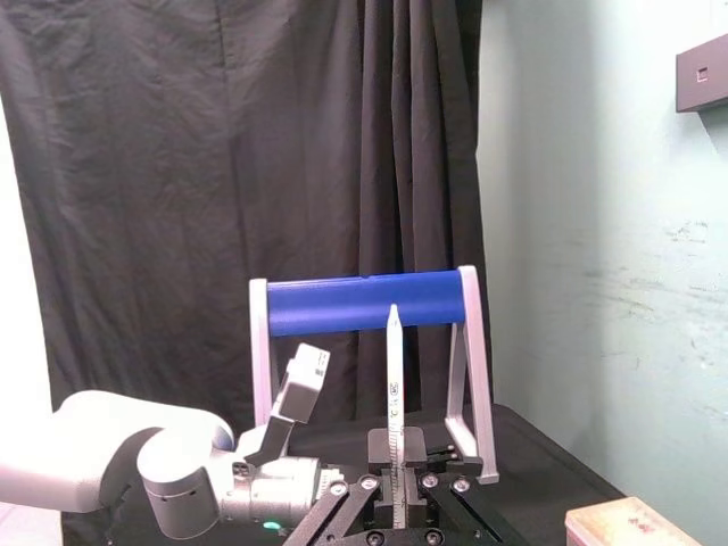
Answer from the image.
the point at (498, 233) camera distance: 4.3ft
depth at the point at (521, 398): 4.2ft
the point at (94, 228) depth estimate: 4.3ft
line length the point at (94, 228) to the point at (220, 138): 1.5ft
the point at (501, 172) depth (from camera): 4.2ft
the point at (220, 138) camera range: 4.0ft
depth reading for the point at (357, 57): 3.7ft
